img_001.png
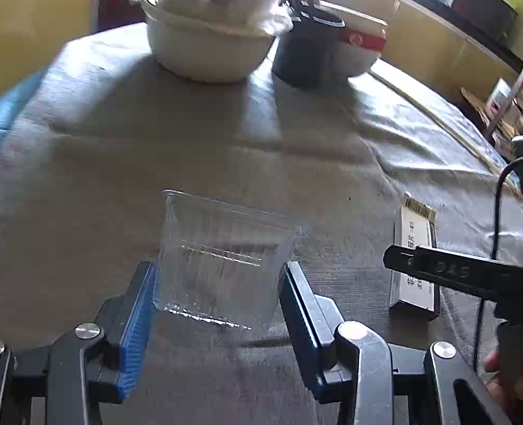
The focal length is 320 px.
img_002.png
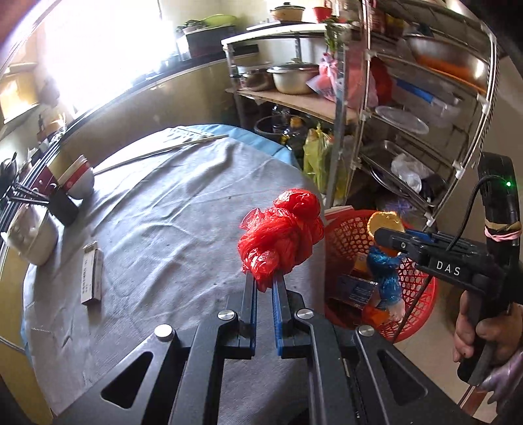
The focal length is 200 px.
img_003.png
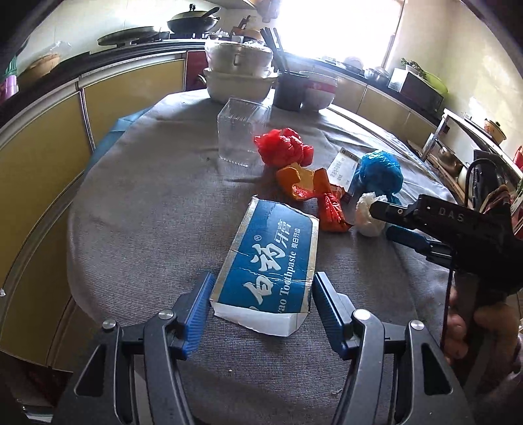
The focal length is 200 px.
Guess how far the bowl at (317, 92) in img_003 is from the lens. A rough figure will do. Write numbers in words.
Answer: four hundred thirty-eight millimetres
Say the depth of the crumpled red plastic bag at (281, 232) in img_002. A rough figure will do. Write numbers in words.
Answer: one hundred twenty-eight millimetres
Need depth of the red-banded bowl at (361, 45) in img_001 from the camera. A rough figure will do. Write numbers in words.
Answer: four hundred six millimetres
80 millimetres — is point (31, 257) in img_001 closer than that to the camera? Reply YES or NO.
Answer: NO
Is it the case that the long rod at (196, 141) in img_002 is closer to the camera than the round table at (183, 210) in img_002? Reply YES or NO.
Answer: NO
